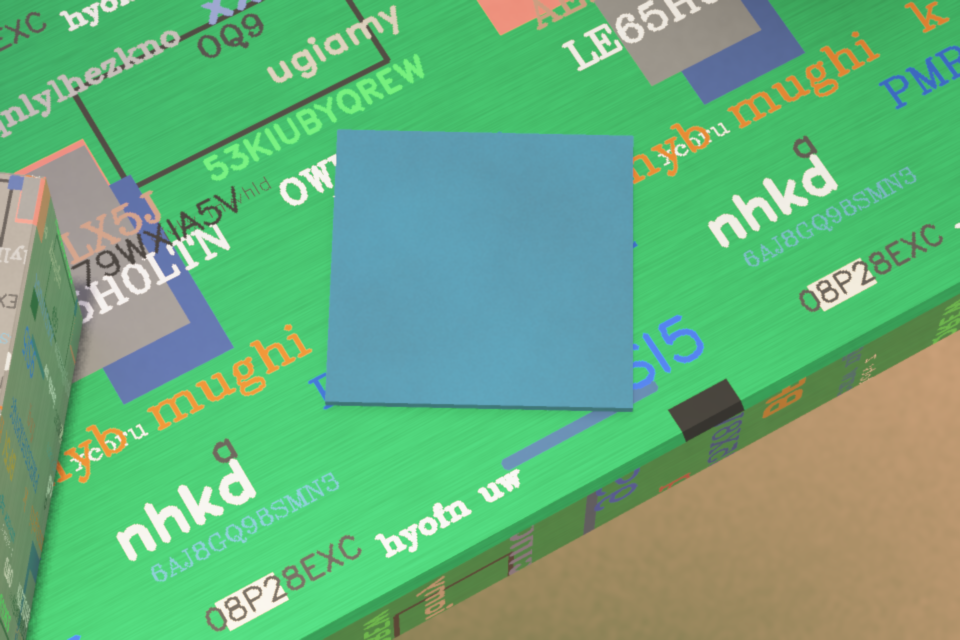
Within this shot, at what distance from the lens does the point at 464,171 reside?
0.77 meters

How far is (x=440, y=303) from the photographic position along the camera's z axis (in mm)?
753

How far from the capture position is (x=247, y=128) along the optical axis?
2.543 ft

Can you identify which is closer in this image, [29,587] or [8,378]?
[8,378]

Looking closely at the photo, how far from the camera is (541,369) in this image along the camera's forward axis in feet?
2.45

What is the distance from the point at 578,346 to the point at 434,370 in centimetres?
3.5

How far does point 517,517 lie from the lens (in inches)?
28.85

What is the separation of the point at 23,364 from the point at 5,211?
0.03 m

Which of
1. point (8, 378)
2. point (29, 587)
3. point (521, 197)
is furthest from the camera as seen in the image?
point (521, 197)

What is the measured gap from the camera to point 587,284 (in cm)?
75.5

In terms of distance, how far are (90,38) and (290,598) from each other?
157 millimetres

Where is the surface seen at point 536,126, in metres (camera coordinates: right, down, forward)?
(0.014, -0.048, 0.776)

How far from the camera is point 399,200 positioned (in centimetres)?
76.4

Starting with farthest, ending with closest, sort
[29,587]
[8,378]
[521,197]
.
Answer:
[521,197], [29,587], [8,378]

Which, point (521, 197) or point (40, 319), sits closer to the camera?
point (40, 319)

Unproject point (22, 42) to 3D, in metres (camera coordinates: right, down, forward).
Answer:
(-0.114, -0.069, 0.785)

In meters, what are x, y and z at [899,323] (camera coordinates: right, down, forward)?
(0.101, 0.001, 0.756)

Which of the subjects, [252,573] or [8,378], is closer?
[8,378]

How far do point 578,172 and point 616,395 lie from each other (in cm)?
6.0

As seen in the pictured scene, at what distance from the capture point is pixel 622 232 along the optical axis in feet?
2.50

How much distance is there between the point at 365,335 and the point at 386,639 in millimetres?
72

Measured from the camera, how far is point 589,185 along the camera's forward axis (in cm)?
76.6
